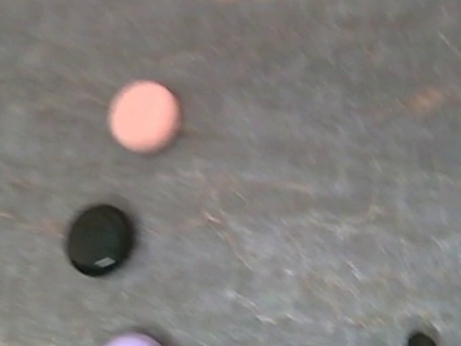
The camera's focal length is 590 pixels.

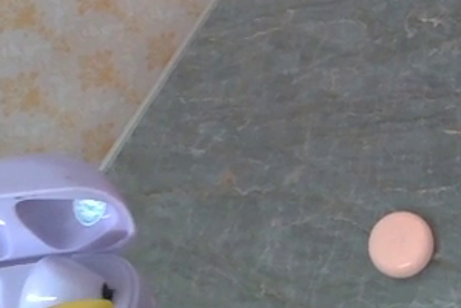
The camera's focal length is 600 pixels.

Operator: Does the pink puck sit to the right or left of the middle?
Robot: Right
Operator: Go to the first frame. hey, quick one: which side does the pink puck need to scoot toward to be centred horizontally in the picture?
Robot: Right
